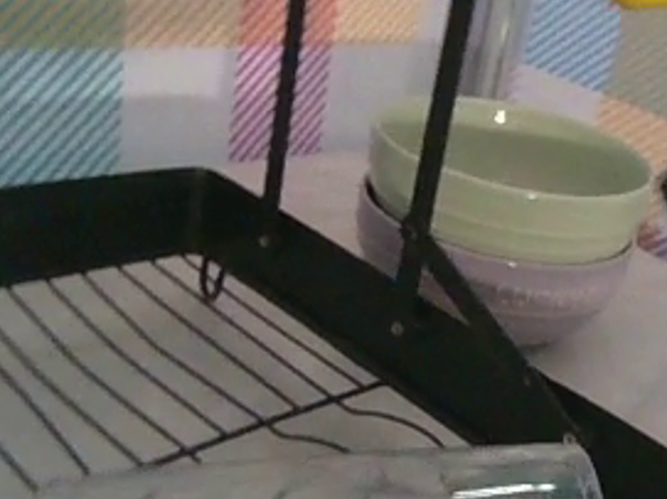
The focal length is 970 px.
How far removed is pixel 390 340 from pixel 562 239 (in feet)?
0.327

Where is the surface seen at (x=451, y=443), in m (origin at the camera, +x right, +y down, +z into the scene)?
(0.050, 0.082, 0.402)

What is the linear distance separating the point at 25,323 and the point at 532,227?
23.0 cm

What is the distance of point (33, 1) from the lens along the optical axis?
0.610 meters

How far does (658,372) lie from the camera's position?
52.3 cm

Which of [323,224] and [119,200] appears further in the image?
[323,224]

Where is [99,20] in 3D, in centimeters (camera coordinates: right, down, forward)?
(-14.4, -14.4, 64.2)

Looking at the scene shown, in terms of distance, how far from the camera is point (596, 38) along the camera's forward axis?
0.793m

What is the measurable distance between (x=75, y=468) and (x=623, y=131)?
22.47 inches

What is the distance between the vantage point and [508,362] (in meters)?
0.376

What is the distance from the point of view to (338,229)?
2.089 feet

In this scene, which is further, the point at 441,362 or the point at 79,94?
the point at 79,94

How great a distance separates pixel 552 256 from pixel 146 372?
19.5 centimetres

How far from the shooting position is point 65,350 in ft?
1.396

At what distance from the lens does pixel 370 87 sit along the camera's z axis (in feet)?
2.658

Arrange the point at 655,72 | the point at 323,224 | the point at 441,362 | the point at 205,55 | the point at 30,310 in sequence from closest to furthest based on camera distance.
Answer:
the point at 441,362 → the point at 30,310 → the point at 323,224 → the point at 205,55 → the point at 655,72

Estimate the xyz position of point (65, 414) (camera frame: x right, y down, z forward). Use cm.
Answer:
(-10.0, 6.3, 38.6)

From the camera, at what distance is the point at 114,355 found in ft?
1.405

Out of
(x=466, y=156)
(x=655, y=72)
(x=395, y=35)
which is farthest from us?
(x=395, y=35)

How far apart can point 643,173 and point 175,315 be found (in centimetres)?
25.6

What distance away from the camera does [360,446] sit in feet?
1.289

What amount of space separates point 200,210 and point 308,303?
0.281ft
